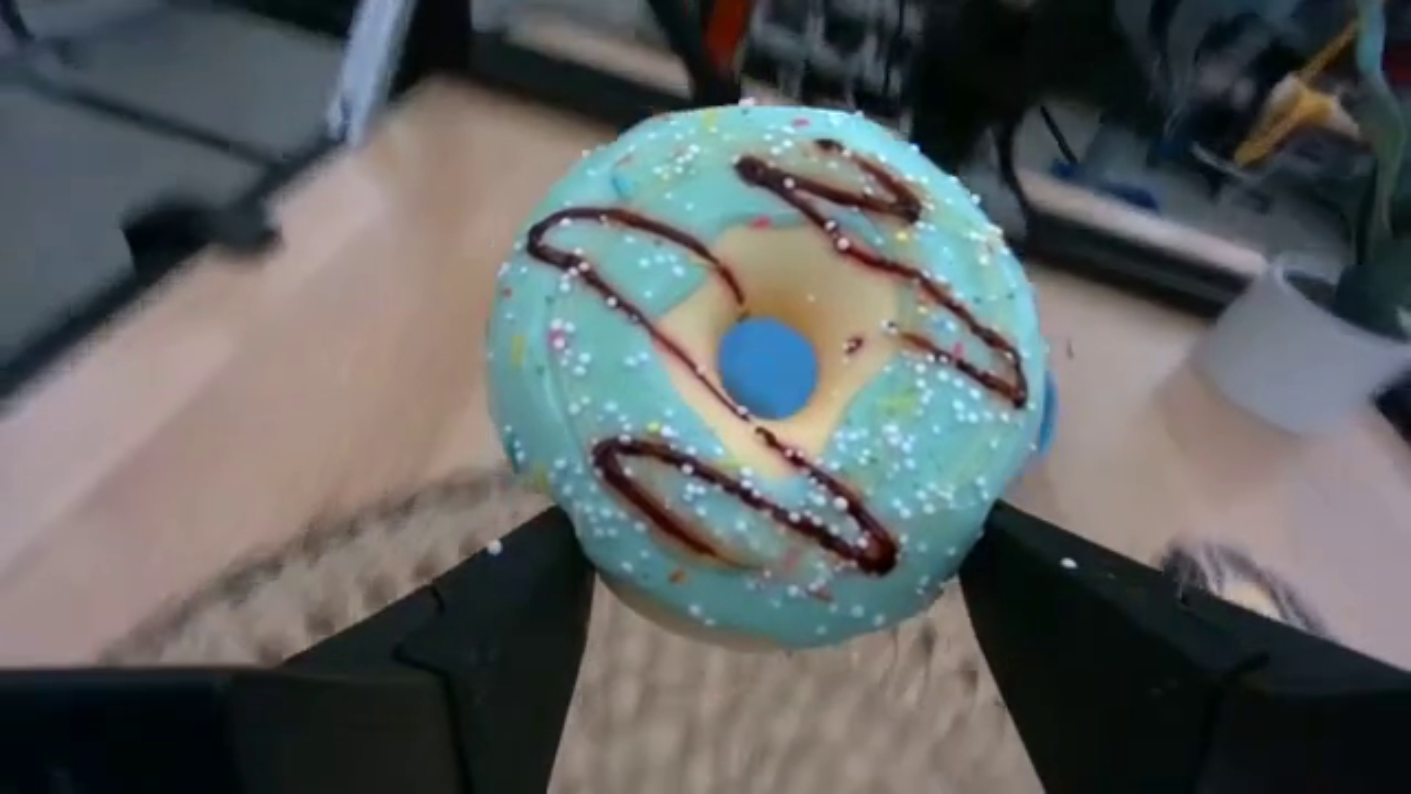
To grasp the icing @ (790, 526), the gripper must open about 7.1 cm.
